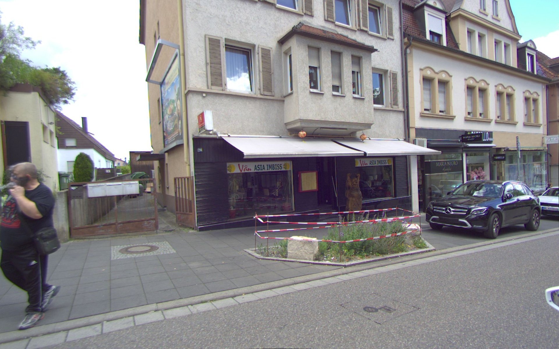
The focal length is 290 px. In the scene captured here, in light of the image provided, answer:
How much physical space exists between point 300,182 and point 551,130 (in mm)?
25496

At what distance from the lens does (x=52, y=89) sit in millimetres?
15552

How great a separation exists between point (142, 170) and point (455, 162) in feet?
68.3

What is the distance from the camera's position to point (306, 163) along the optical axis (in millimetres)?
10291

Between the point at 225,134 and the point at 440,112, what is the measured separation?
11817 millimetres

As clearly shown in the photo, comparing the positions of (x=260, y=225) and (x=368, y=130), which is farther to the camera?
(x=368, y=130)

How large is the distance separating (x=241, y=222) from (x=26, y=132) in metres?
12.6

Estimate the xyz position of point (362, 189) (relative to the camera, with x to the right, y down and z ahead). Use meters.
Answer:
(3.76, 0.60, 13.41)

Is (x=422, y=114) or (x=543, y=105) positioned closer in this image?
(x=422, y=114)

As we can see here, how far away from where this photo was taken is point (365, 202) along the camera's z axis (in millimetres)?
11810

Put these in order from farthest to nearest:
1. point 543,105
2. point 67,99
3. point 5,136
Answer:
point 543,105 > point 67,99 > point 5,136

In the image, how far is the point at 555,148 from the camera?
23.5 metres

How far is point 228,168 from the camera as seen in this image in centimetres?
902

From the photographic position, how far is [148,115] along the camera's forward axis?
16.2m

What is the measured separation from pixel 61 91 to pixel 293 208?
16677mm

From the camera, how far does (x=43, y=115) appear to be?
50.3ft

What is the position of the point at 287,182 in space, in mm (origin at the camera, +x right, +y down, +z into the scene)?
(211, 190, 10312)

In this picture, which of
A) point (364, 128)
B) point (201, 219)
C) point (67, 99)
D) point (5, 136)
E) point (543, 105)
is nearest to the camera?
point (201, 219)

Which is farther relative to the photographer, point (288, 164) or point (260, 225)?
point (288, 164)

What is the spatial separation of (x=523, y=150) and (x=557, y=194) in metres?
9.16

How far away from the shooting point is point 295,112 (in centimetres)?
924

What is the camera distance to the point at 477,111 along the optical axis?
17.4 m

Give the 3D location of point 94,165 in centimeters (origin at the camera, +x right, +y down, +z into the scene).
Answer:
(-2286, -137, 3507)
